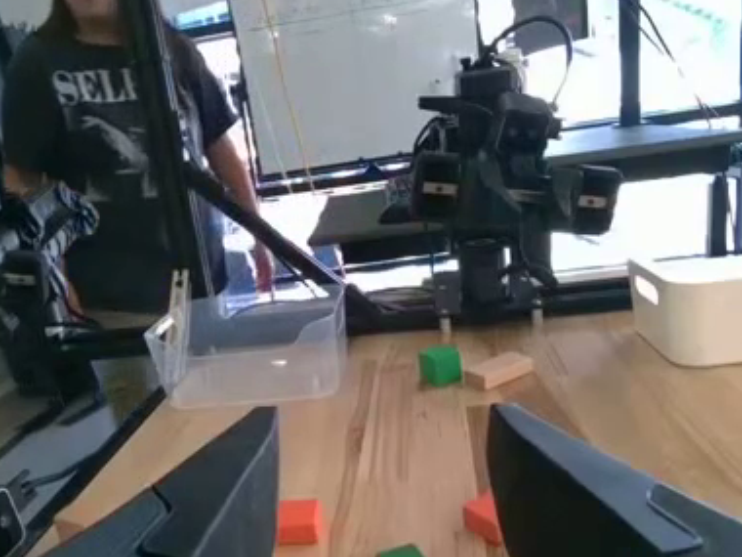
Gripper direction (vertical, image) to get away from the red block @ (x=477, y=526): up.
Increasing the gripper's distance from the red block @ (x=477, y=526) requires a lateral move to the left.
